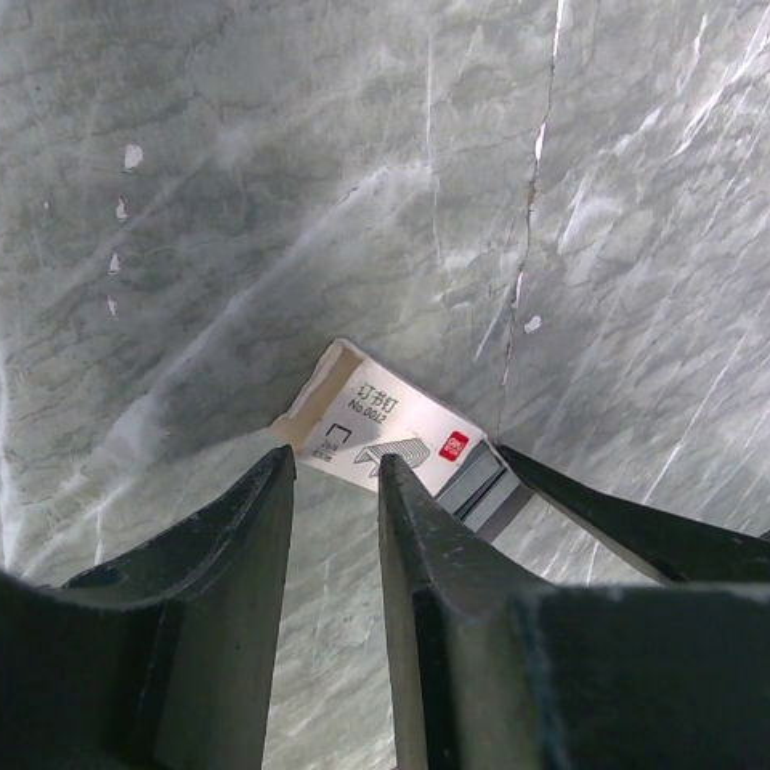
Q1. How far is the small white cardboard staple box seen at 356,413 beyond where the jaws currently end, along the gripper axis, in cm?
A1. 2.1 centimetres

